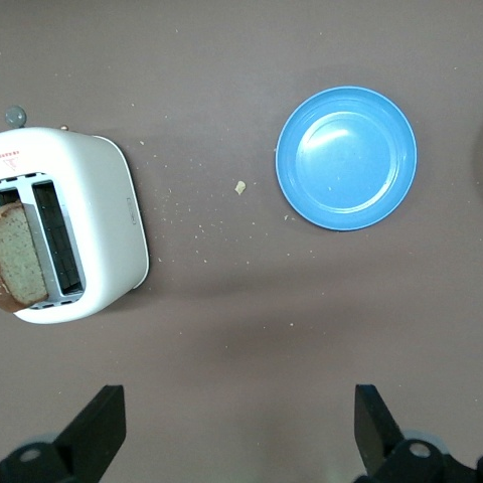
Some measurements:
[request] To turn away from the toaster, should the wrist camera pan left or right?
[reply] right
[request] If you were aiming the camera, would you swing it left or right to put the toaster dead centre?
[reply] left
